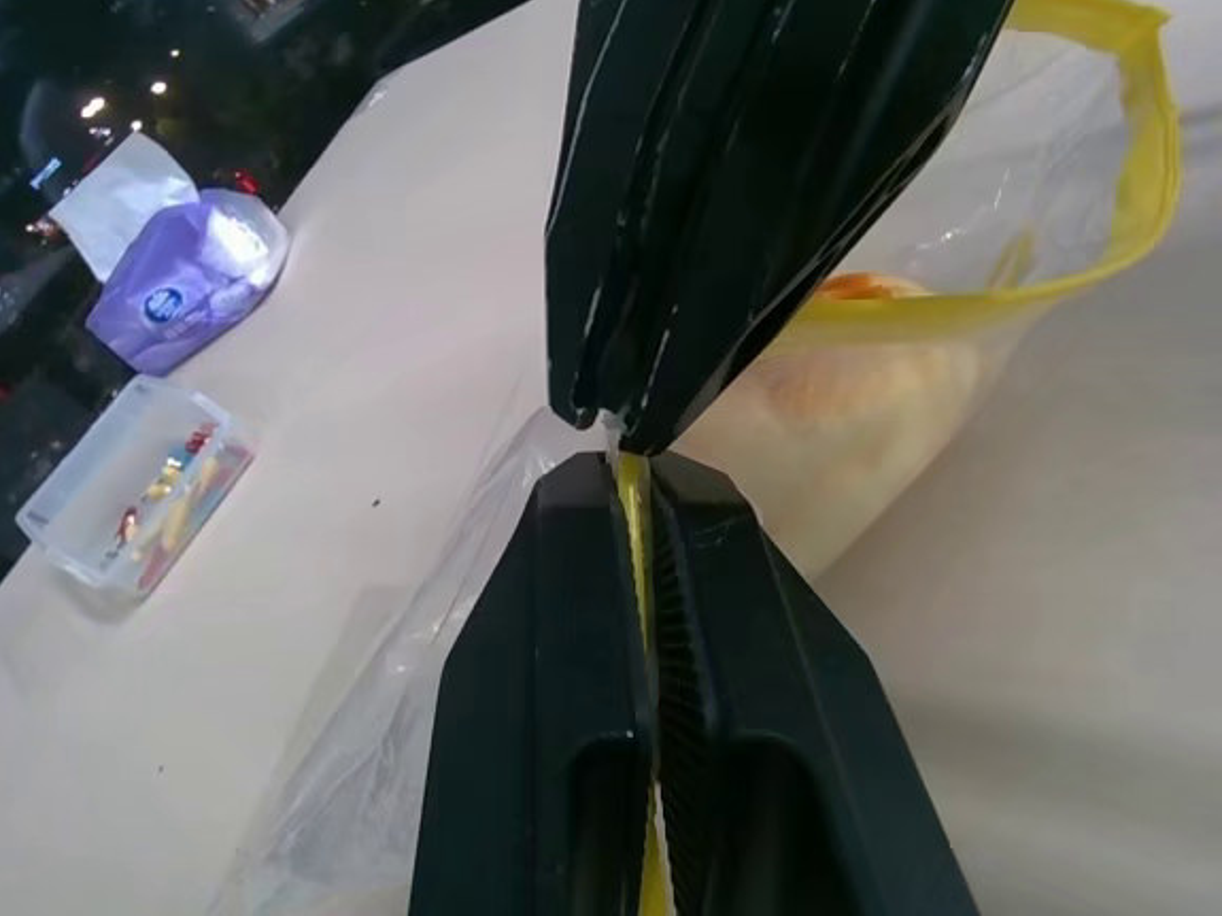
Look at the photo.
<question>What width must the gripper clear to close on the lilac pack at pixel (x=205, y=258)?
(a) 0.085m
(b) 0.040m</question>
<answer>(a)</answer>
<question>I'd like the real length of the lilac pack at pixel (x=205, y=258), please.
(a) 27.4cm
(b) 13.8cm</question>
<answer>(b)</answer>
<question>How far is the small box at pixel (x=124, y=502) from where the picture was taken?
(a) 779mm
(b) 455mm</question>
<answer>(b)</answer>
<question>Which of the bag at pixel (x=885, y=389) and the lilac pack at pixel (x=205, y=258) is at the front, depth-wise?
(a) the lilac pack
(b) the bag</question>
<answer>(b)</answer>
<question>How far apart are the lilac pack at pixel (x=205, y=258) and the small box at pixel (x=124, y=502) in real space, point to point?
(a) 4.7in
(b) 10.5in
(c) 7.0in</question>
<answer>(c)</answer>
